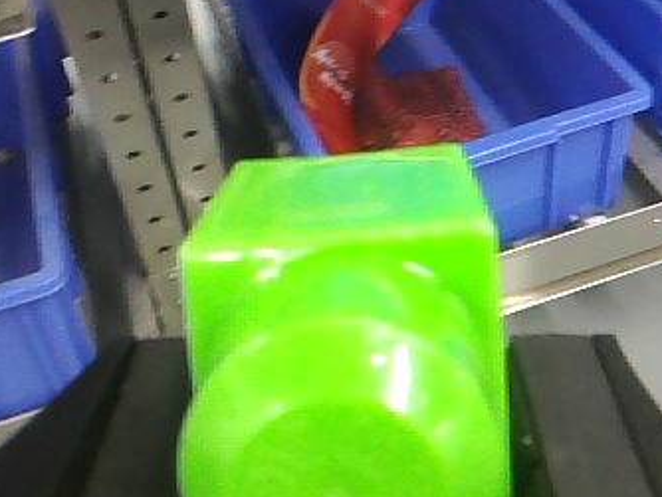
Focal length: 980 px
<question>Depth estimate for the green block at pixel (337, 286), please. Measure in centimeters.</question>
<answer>10</answer>
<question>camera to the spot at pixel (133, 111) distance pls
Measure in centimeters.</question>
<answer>84</answer>
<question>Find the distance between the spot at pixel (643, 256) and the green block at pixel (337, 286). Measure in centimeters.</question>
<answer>117</answer>
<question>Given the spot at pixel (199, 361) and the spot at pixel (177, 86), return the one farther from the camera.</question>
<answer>spot at pixel (177, 86)</answer>
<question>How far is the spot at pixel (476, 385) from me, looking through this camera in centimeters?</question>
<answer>9</answer>
